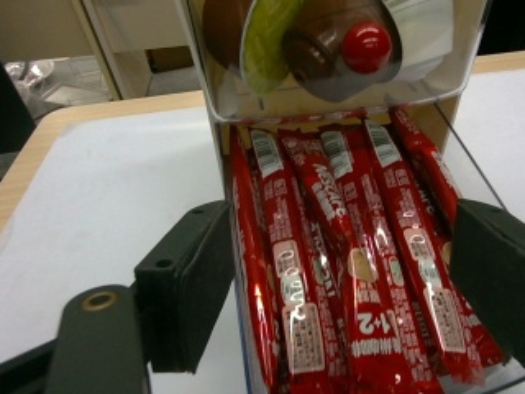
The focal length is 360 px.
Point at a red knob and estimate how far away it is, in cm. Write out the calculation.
Location: (366, 45)
Edges: (342, 47), (391, 47)
Size in the image = 391 − 342 = 49 px
Real size ≈ 1.7 cm
Depth = focal length × real size / size in the image = 360 × 1.7 / 49 = 12.5 cm
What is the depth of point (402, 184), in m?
0.18
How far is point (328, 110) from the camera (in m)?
0.16
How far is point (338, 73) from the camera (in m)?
0.14
